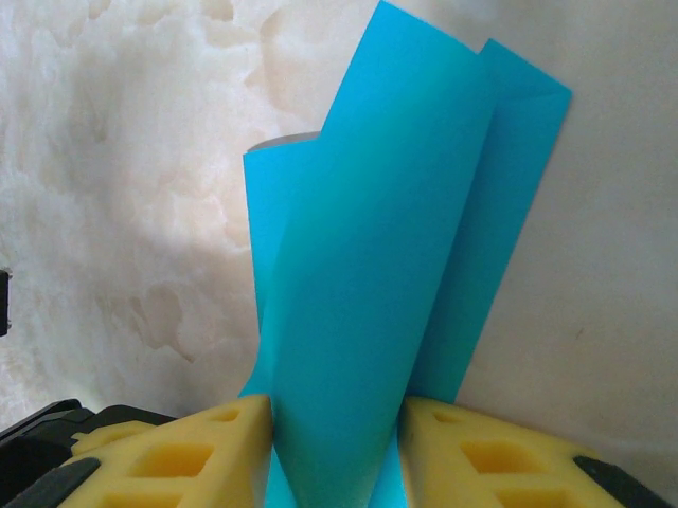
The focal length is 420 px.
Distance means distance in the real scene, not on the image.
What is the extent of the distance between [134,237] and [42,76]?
0.10 meters

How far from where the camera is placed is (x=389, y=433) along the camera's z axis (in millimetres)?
90

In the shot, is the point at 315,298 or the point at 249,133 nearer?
the point at 315,298

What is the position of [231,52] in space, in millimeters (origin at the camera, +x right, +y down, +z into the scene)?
(-29, -55, 111)

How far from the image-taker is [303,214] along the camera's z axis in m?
0.09

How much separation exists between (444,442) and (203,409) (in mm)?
106

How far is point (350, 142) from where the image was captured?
0.253ft

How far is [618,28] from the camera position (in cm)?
5.9

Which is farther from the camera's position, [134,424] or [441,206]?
[134,424]

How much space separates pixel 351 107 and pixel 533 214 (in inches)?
1.49

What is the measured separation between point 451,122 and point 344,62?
0.03 meters

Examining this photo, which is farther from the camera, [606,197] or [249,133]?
[249,133]

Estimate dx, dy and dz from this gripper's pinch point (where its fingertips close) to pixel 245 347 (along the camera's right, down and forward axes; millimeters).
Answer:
(-29, -8, 34)

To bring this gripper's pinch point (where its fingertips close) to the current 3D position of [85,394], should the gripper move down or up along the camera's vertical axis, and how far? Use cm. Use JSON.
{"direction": "down", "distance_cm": 3.9}

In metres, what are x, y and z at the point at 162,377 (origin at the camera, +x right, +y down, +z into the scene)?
(-0.070, 0.047, 0.165)

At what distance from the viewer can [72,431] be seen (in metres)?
0.14

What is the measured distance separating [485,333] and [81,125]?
0.18 metres

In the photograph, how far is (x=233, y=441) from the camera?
0.227ft

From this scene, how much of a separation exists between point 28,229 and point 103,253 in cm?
10.4

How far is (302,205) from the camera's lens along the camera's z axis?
0.280 ft

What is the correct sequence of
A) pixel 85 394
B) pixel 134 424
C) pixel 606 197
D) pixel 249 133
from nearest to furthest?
pixel 606 197, pixel 249 133, pixel 134 424, pixel 85 394

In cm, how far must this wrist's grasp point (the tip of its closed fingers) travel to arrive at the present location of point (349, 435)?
0.8

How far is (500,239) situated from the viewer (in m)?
0.07

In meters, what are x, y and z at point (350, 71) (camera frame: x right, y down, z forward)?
(0.002, -0.035, 0.078)

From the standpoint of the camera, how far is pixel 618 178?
6.2cm

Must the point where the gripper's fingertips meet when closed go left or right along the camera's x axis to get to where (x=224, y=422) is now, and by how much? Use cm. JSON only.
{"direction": "left", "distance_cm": 2.2}

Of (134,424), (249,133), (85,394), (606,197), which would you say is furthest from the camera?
(85,394)
